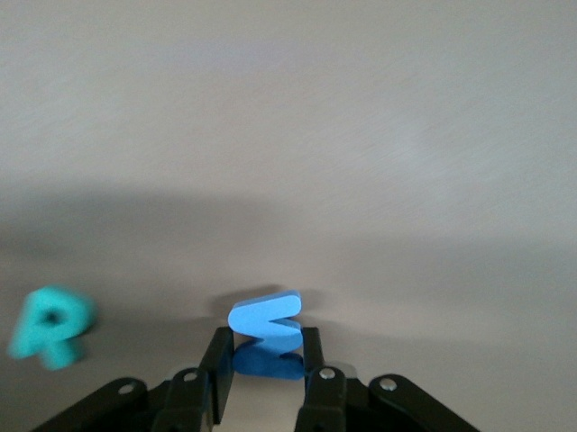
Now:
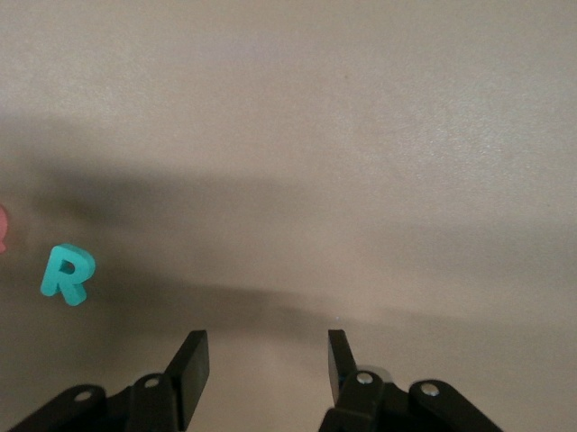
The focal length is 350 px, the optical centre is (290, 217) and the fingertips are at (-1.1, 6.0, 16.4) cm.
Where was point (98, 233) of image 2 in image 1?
[81, 271]
